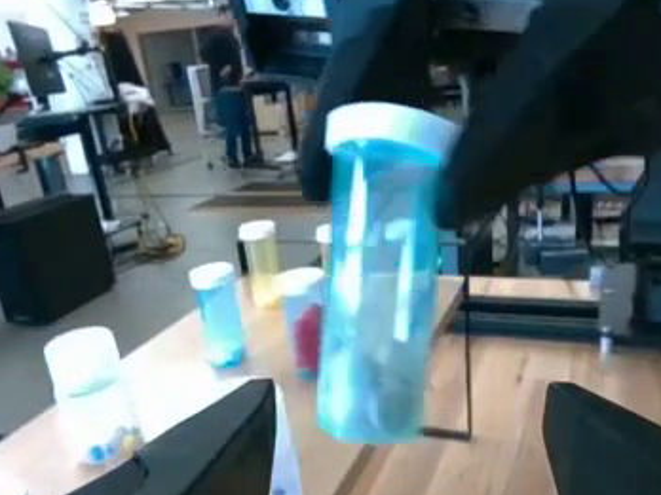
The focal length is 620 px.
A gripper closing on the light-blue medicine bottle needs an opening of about 0.02 meters.
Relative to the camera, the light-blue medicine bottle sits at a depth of 0.12 meters.
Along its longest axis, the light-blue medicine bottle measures 0.07 meters.
